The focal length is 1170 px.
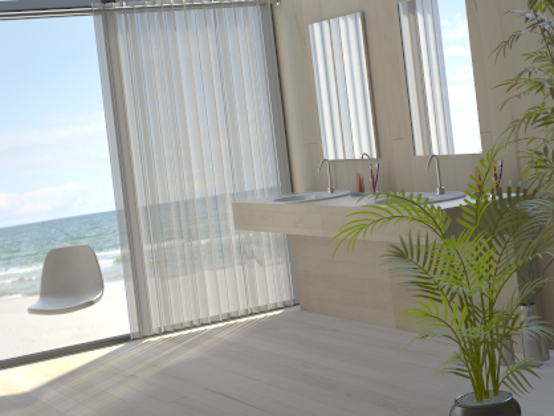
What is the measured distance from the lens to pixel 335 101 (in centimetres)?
725

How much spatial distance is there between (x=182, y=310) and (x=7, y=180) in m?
10.3

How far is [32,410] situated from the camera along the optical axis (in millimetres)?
6011

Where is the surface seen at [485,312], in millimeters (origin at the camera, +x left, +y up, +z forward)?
(-772, -386, 4325)

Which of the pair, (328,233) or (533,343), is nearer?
(533,343)

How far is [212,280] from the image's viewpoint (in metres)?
7.66

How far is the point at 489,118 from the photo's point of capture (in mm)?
5885

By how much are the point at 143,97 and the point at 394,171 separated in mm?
1696

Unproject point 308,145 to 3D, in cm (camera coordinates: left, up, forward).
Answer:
(-21, 41, 772)

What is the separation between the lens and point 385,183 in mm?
6910

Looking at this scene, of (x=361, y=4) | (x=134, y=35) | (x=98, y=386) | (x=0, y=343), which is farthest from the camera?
(x=0, y=343)

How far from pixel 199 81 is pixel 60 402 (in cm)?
238

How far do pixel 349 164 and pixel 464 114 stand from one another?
4.31ft

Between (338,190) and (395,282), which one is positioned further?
(338,190)

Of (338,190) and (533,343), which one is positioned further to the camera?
(338,190)

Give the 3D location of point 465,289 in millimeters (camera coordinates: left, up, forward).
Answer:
(-629, -273, 3899)

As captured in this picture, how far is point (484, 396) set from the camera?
4198mm

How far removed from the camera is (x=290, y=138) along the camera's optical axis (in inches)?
312

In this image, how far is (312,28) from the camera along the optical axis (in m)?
7.40

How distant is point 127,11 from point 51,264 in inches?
63.6

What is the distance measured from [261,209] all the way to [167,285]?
80cm

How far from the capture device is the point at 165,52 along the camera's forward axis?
295 inches

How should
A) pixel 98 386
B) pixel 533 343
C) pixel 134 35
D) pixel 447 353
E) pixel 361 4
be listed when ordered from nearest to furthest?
1. pixel 533 343
2. pixel 447 353
3. pixel 98 386
4. pixel 361 4
5. pixel 134 35
